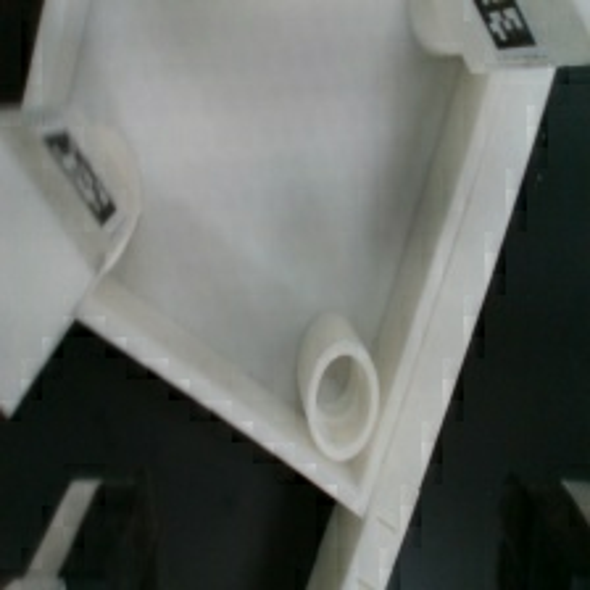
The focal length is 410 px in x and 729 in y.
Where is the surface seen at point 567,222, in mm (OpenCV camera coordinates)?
(145, -21, 225)

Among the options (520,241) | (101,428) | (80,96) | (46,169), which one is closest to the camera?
(46,169)

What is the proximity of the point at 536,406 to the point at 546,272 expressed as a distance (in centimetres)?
4.4

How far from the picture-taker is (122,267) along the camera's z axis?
0.613 feet

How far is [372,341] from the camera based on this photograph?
8.37 inches

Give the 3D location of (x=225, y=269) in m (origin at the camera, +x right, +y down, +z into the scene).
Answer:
(-0.035, -0.005, 0.195)

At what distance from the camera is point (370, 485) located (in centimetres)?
19.6

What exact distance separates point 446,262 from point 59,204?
15.0 centimetres

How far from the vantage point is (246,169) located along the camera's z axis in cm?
19.0

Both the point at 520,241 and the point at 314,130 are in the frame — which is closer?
the point at 314,130

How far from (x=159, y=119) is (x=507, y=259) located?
0.179m

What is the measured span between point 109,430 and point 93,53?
0.314 ft

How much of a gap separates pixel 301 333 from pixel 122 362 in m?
0.084

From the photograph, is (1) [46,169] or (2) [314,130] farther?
(2) [314,130]

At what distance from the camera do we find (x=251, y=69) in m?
0.185

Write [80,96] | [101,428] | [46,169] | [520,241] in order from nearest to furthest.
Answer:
[46,169] < [80,96] < [101,428] < [520,241]

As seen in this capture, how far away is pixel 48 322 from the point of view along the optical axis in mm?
101

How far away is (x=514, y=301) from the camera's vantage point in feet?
0.742

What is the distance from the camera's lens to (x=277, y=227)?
0.197m

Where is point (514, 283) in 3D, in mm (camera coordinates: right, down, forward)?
(116, -2, 225)

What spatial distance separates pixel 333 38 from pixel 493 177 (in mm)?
79

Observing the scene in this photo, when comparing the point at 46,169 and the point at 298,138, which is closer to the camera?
the point at 46,169

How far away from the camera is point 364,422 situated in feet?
0.628
